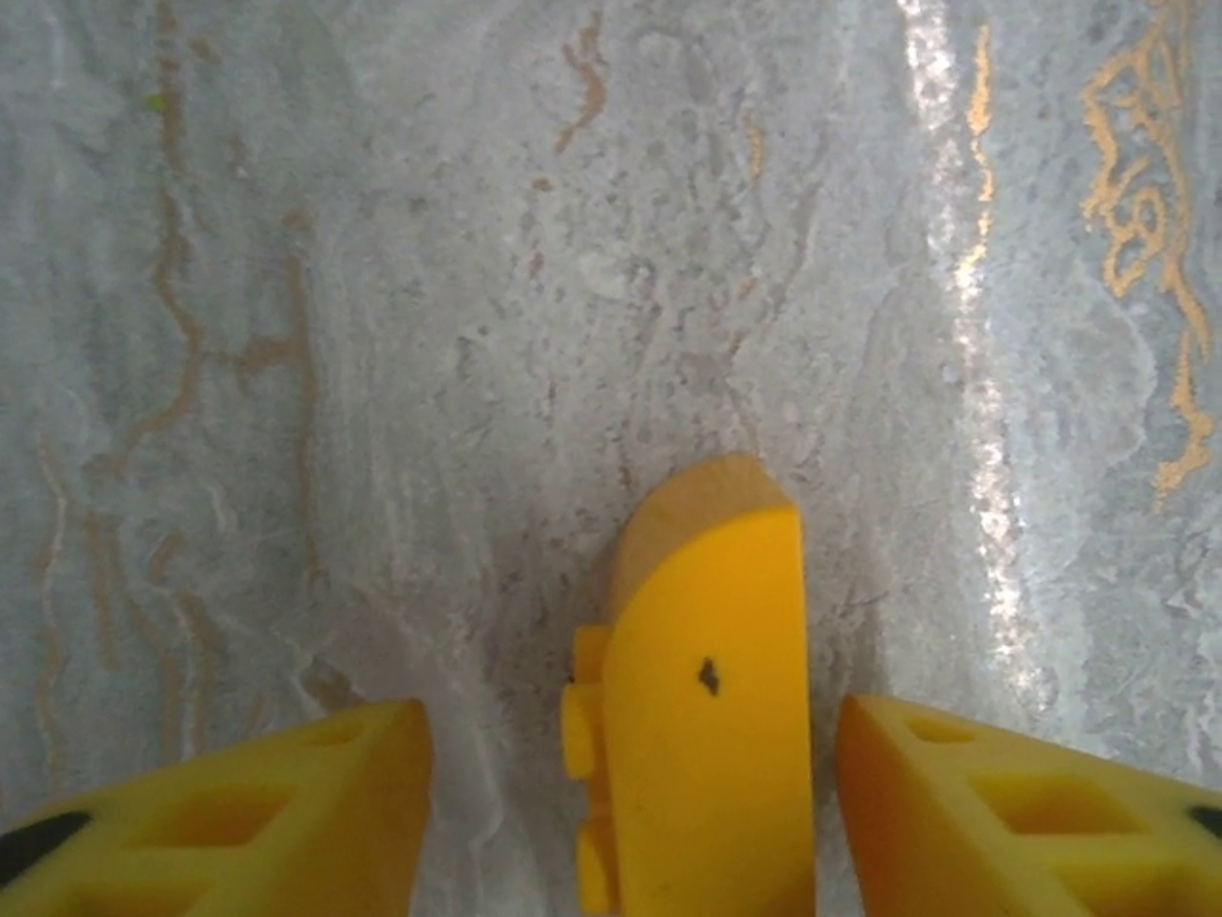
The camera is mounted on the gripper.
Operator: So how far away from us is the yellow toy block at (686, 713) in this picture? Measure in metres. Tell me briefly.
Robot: About 0.069 metres from the camera.
